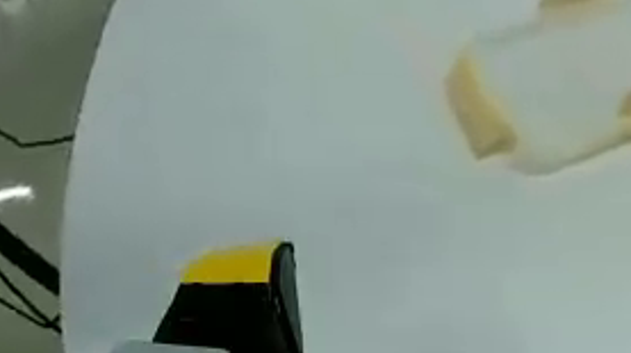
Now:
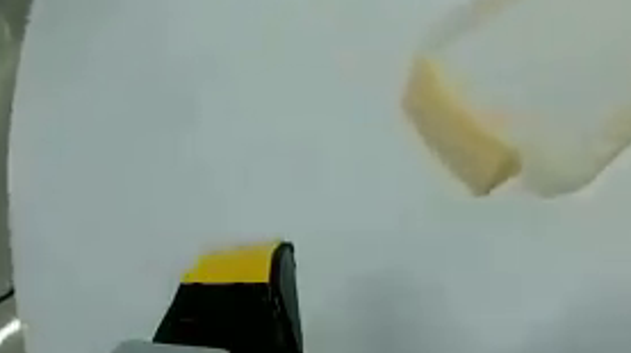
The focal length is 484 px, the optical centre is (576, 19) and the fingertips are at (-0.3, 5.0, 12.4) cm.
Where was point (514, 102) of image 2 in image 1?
[523, 101]
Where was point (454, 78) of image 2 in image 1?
[484, 73]
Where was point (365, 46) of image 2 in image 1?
[425, 35]
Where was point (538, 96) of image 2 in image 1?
[543, 102]
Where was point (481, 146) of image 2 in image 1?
[487, 125]
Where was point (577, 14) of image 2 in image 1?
[592, 51]
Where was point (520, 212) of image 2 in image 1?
[502, 178]
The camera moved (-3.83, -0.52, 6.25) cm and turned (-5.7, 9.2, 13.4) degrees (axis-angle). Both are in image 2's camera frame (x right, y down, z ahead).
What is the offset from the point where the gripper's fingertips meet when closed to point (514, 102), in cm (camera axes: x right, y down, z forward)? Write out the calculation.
Match in image 1: (523, 101)
Lens distortion: small
Corrected for the turn = (523, 101) rotated by (5.7, -9.2, -13.4) degrees = (460, 73)
Parallax in x = 460 - 514 = -54 px
Pixels from centre = 460 - 576 = -116 px
Depth = (focal length * move right - pixels from centre * move ahead) / parallax = (484 * (-3.83) - (-116) * 6.25) / (-54) = (-1853.72 - (-725)) / (-54) = -1128.72 / (-54) = 20.9 cm
Right of the camera = (x - centre x) * depth / focal length = (514 - 576) * 20.9 / 484 = -2.7 cm
Down from the camera = (y - centre y) * depth / focal length = (102 - 19) * 20.9 / 484 = 3.6 cm
From the fingertips = (right, down, depth) - fingertips = (-2.7, 3.6, 20.9) - (-0.3, 5.0, 12.4) = (-2.4, -1.4, 8.5) cm
Between the fingers? no
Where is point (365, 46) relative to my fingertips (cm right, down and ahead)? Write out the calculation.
Match in image 1: (425, 35)
Lens distortion: too large to triangulate
Depth: about 23.6 cm
Right of the camera: about -11.0 cm
Down from the camera: about 1.4 cm
From the fingertips = (right, down, depth) - fingertips = (-11.0, 1.4, 23.6) - (-0.3, 5.0, 12.4) = (-10.7, -3.6, 11.2) cm
Between the fingers? no
